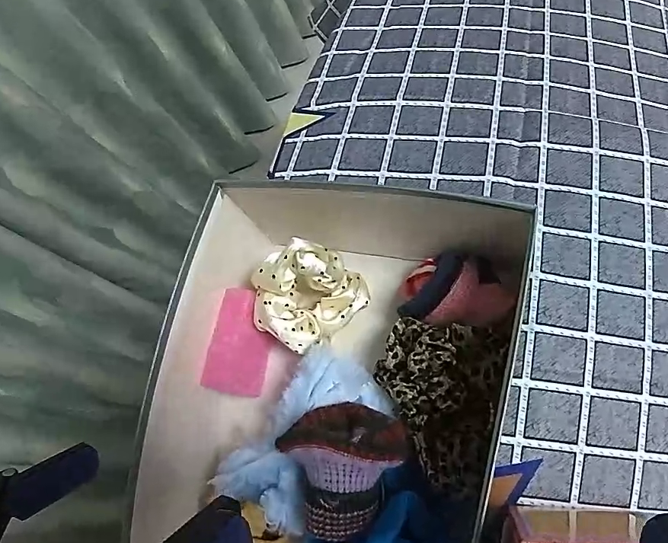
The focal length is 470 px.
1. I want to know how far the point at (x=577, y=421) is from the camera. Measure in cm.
26.0 centimetres
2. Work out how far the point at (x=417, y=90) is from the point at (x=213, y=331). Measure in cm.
26.8 centimetres
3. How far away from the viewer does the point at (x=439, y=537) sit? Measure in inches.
8.8 inches
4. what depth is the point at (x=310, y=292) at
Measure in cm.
32.4 centimetres
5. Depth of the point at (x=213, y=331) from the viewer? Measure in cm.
32.0 centimetres
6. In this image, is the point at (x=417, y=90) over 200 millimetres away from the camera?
yes
